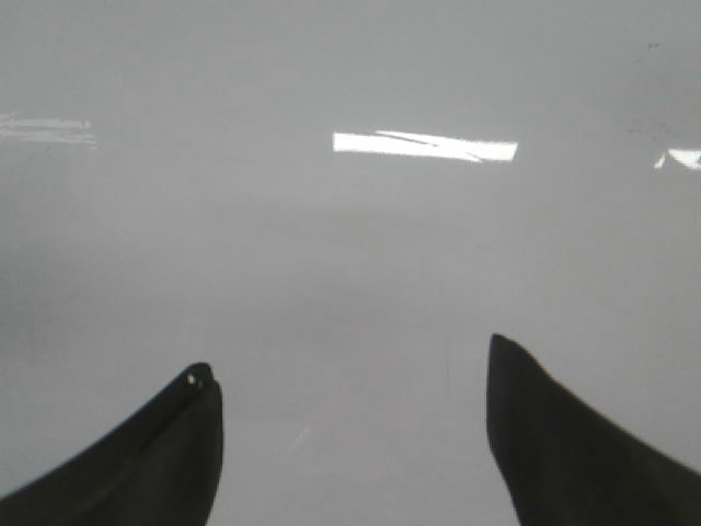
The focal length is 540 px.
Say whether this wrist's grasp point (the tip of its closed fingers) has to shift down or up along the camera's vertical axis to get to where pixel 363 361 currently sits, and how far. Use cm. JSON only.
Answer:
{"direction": "down", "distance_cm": 5.0}

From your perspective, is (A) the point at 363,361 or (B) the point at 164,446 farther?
(A) the point at 363,361

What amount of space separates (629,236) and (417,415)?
200 millimetres

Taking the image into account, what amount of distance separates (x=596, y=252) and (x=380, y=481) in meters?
0.23

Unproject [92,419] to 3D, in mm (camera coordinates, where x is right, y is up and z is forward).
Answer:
(-196, -130, 419)

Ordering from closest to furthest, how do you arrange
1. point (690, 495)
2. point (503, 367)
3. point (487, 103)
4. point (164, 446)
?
point (690, 495)
point (164, 446)
point (503, 367)
point (487, 103)

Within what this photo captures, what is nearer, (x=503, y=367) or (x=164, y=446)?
(x=164, y=446)

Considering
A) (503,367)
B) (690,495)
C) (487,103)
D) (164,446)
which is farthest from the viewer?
(487,103)

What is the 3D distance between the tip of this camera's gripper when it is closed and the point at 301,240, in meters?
0.29

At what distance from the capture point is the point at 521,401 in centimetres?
9.6

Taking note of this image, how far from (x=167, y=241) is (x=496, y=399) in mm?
337

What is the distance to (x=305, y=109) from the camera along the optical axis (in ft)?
1.29

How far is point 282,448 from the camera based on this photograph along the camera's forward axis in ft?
1.34

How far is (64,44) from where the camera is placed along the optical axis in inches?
15.68

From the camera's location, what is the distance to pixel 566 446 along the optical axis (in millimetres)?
80

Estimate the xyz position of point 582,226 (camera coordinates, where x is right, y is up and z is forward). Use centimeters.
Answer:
(16.9, 1.7, 39.0)

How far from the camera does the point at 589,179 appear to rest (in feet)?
1.28

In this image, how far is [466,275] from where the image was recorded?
39.4cm

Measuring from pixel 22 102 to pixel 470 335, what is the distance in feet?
1.22

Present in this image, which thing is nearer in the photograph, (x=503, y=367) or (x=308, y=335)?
(x=503, y=367)

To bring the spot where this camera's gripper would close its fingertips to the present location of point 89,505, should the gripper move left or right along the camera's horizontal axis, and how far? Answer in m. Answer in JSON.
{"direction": "left", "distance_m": 0.034}

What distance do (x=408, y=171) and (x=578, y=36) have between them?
6.00 inches

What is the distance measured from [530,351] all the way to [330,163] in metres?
0.20

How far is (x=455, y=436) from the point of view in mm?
403

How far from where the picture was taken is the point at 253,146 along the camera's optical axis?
397 millimetres

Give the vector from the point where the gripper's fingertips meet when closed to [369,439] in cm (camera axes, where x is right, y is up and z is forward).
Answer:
(1.4, -11.0, 28.9)

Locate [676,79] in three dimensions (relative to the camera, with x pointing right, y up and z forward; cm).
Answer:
(23.3, 12.1, 38.5)
